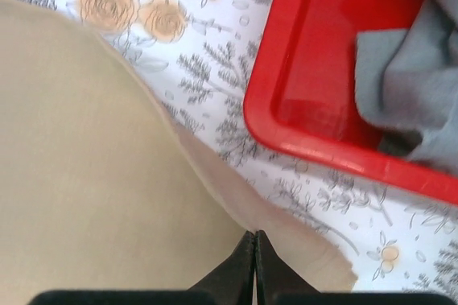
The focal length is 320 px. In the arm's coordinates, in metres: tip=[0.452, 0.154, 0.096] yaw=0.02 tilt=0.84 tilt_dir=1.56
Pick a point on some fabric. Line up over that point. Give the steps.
Fabric: pixel (437, 80)
Going straight down, the gripper lands at: (253, 224)
Offset right in the image ≈ 0.102 m
Offset up in the image ≈ 0.083 m
Image right, in the arm's axes = (cos(yaw), sin(yaw)) = (cos(0.02), sin(0.02)) = (1.000, 0.020)
Image up, in the arm's axes = (-sin(yaw), cos(yaw)) = (-0.020, 1.000)
Move = offset right × image right + offset up × image up = 0.102 × (1.000, 0.020) + 0.083 × (-0.020, 1.000) = (0.100, 0.085) m
Goal = tip + move = (0.452, 0.154) + (0.100, 0.085) = (0.552, 0.239) m
Distance to move = √(0.100² + 0.085²) = 0.131 m
Lined up before moving (within 0.02 m)? 0.131 ≥ 0.02, so no
